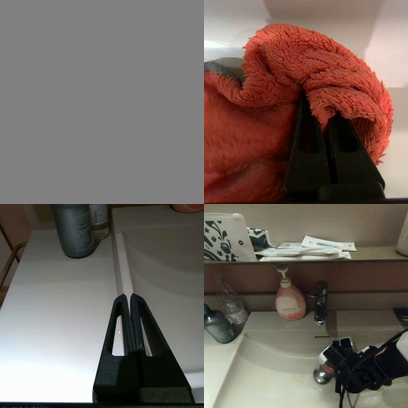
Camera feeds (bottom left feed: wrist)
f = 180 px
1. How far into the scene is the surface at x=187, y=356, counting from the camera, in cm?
30.9 cm
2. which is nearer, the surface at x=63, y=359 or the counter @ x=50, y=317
The surface at x=63, y=359
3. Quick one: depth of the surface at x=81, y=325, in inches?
12.6 in
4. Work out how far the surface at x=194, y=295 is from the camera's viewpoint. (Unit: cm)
40.8 cm
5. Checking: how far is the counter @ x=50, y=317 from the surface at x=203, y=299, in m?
0.330 m
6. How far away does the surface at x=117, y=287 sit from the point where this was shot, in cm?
34.8 cm
